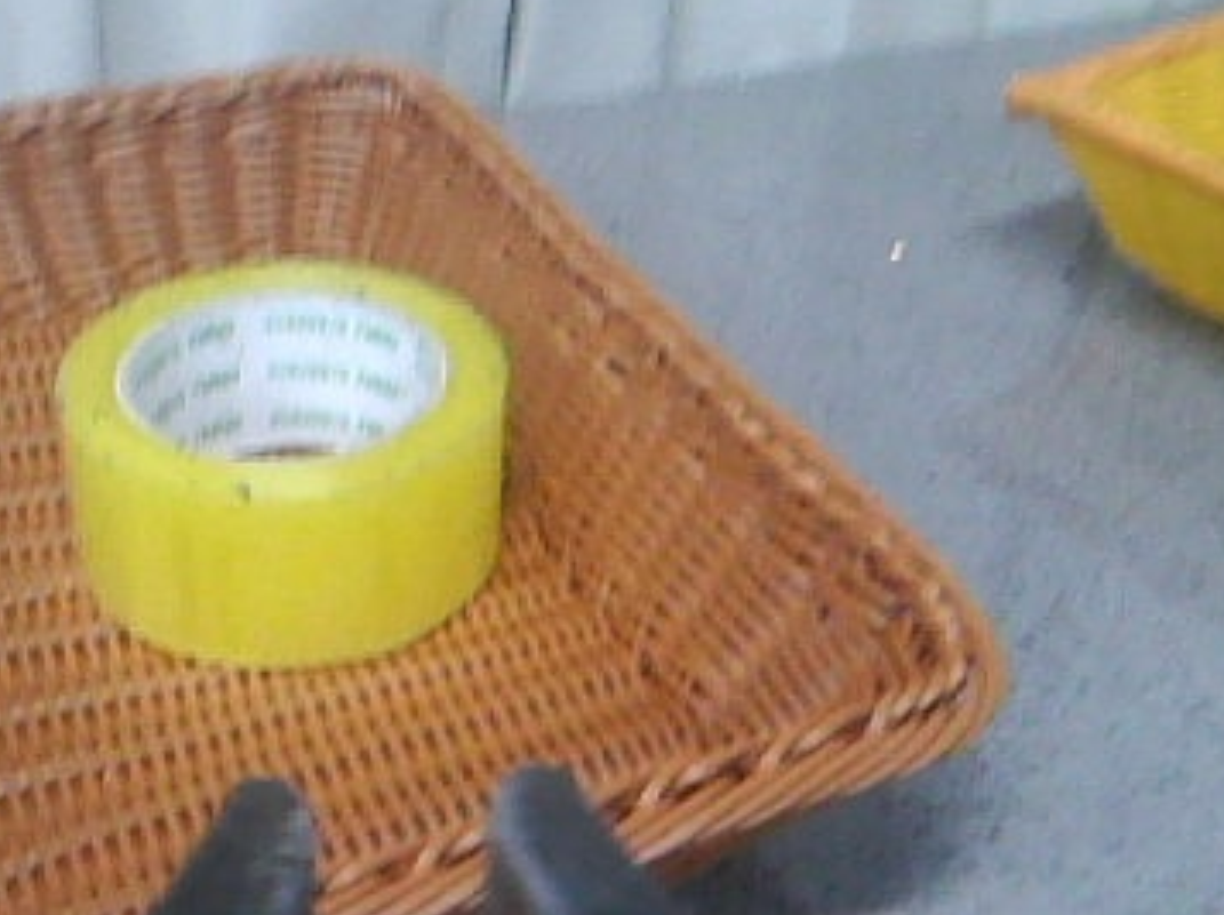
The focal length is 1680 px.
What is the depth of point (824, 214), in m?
0.624
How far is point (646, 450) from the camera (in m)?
0.417
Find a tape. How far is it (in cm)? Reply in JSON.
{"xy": [289, 423], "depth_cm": 43.7}
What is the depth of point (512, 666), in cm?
39.9
